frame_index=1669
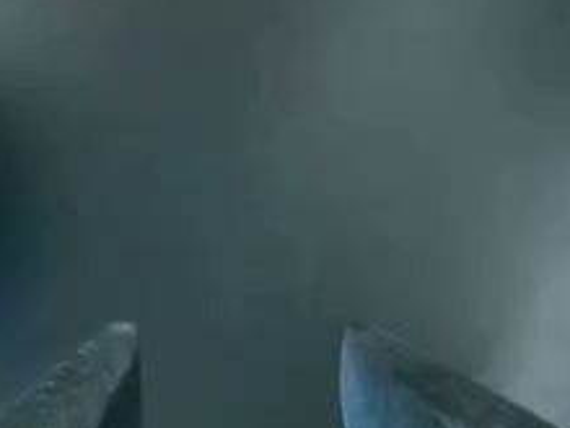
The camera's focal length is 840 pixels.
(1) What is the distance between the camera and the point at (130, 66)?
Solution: ~12.0 in
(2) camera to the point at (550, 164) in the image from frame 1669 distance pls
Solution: ~11.3 in
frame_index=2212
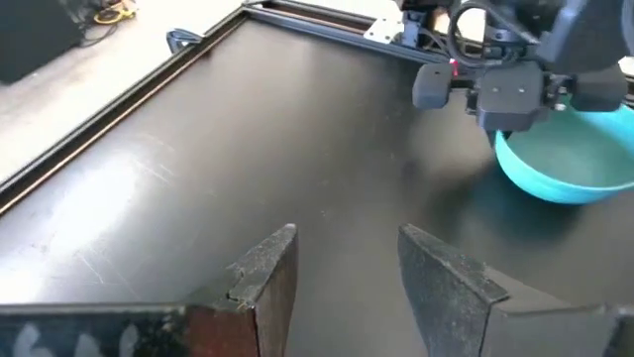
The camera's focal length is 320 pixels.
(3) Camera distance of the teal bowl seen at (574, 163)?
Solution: ~15.3 in
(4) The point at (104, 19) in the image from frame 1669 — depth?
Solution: ~12.1 in
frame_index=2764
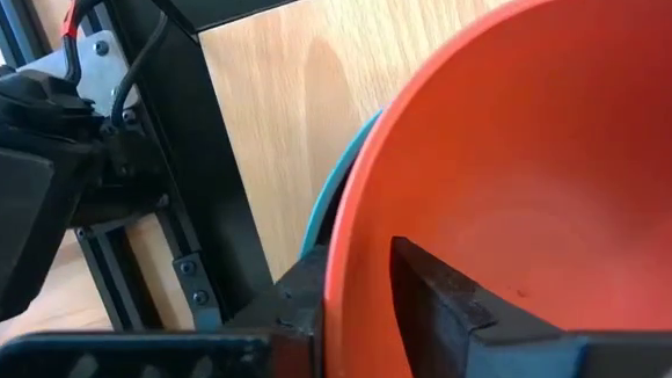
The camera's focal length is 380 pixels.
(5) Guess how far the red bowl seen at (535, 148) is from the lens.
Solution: ~5.0 in
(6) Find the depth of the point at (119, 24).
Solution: ~9.3 in
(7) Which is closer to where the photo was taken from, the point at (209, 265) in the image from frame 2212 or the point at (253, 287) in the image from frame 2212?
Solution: the point at (253, 287) in the image from frame 2212
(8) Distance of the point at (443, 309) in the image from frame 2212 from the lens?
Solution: ~3.0 in
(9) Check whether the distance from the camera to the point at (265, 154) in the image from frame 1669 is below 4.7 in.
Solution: no
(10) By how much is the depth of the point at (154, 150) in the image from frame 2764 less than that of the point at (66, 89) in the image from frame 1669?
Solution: 3.2 in
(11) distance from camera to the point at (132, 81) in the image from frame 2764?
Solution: ~8.8 in
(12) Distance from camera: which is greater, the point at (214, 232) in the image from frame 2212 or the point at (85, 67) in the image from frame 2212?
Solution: the point at (85, 67) in the image from frame 2212
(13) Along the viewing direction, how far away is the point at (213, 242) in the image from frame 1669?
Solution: ~11.6 in
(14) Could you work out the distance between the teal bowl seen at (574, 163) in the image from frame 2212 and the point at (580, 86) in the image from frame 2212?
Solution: ~5.4 in
